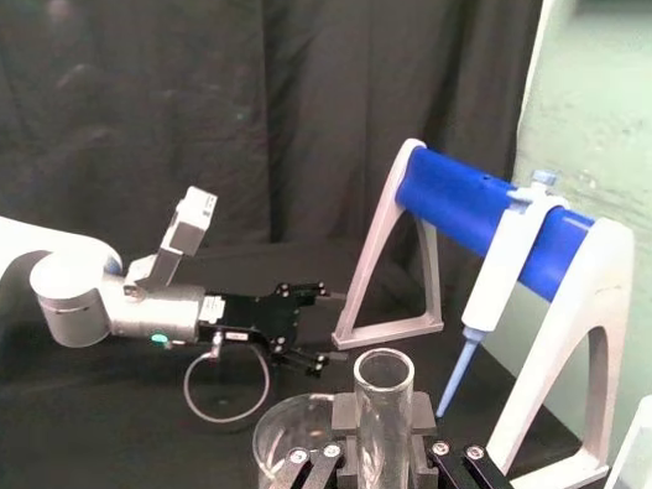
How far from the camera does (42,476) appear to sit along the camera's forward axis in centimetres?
44.7

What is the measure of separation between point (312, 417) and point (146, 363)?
293 mm

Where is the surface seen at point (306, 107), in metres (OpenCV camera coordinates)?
(-0.035, -0.245, 0.875)

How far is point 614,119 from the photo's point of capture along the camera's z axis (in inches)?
29.94

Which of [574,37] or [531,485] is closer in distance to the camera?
[531,485]

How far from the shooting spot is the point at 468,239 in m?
0.463

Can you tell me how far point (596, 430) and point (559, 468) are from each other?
0.056 m

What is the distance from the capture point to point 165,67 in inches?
30.73

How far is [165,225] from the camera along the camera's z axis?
0.894 meters

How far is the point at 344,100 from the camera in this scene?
88.5 centimetres

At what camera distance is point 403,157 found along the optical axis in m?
0.572

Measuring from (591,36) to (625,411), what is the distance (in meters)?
0.628

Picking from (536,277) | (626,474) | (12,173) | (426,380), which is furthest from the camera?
(12,173)

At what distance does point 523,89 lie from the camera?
0.930 meters

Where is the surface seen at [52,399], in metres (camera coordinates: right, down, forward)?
(-0.296, 0.168, 0.534)

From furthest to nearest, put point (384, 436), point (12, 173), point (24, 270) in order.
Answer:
point (12, 173) > point (24, 270) > point (384, 436)

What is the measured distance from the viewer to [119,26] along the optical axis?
74.3cm

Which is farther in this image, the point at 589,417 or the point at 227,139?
the point at 227,139

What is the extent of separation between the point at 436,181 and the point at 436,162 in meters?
0.021

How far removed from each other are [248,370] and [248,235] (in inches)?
15.42

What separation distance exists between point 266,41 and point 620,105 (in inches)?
22.72

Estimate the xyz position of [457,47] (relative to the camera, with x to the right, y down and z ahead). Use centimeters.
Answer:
(24.2, -36.2, 88.9)

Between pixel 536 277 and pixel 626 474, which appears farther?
pixel 536 277
